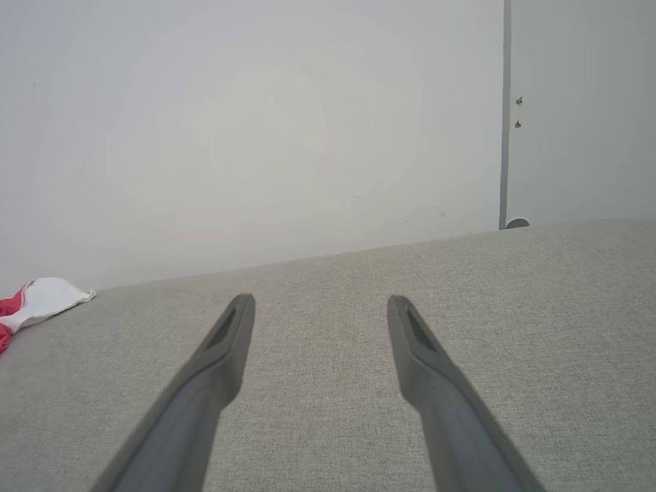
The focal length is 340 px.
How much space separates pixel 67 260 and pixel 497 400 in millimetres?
906

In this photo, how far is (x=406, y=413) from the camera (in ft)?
0.709

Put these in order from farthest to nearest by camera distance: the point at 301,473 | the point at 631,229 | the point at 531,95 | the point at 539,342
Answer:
the point at 531,95 → the point at 631,229 → the point at 539,342 → the point at 301,473

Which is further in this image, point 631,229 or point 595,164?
point 595,164

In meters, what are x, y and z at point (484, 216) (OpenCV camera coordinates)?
(0.289, -0.053, 0.634)

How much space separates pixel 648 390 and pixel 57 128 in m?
0.877

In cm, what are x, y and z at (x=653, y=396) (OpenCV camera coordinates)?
(19.7, 9.1, 19.4)

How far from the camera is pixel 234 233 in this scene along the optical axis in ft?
2.267

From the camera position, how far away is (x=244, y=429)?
227 mm

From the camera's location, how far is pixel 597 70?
56.3 centimetres

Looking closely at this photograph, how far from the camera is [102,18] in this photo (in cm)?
53.5

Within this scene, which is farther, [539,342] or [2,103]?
[2,103]

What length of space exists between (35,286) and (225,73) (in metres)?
0.463

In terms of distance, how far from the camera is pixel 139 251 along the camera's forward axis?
2.392ft

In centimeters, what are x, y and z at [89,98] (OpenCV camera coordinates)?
(-42.1, -26.2, 59.2)

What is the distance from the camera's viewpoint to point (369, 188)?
24.73 inches

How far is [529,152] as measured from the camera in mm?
632

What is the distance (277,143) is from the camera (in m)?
0.605

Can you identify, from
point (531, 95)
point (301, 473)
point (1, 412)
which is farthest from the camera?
point (531, 95)

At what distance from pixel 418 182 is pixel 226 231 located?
0.387 meters

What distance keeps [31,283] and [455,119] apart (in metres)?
0.742

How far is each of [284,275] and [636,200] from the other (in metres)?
0.695
